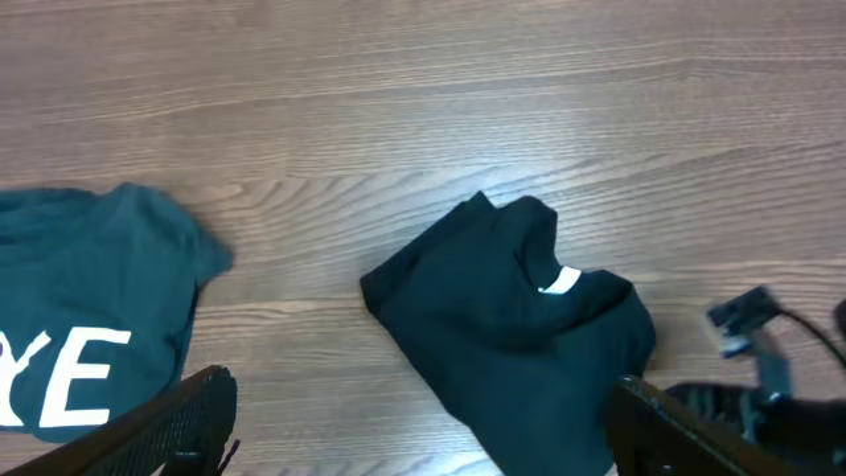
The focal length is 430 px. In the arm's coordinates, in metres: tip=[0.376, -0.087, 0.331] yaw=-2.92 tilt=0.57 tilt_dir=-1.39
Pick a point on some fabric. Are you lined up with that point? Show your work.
Fabric: at (518, 349)
Spot straight below the gripper: (413, 313)
Gap right in the image ≈ 0.100 m
Gap up in the image ≈ -0.033 m
Image right, in the arm's axes = (cos(yaw), sin(yaw)) = (cos(-2.92), sin(-2.92)) = (-0.976, -0.220)
Image up, in the arm's axes = (-sin(yaw), cos(yaw)) = (0.220, -0.976)
Move = gap right × image right + gap up × image up = 0.100 × (-0.976, -0.220) + (-0.033) × (0.220, -0.976) = (-0.105, 0.010) m
Target = tip + move = (0.376, -0.087) + (-0.105, 0.010) = (0.271, -0.077) m
Length of the move = √((-0.105)² + 0.010²) = 0.105 m
Lined up (within 0.02 m)? 0.105 ≥ 0.02, so no
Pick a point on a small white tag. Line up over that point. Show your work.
Small white tag: at (569, 277)
Spot straight below the gripper: (413, 313)
Gap right in the image ≈ 0.156 m
Gap up in the image ≈ 0.037 m
Image right, in the arm's axes = (cos(yaw), sin(yaw)) = (cos(-2.92), sin(-2.92)) = (-0.976, -0.220)
Image up, in the arm's axes = (-sin(yaw), cos(yaw)) = (0.220, -0.976)
Move = gap right × image right + gap up × image up = 0.156 × (-0.976, -0.220) + 0.037 × (0.220, -0.976) = (-0.144, -0.070) m
Target = tip + move = (0.376, -0.087) + (-0.144, -0.070) = (0.232, -0.157) m
Length of the move = √((-0.144)² + (-0.070)²) = 0.160 m
Lined up to begin with (within 0.02 m)? 0.160 ≥ 0.02, so no
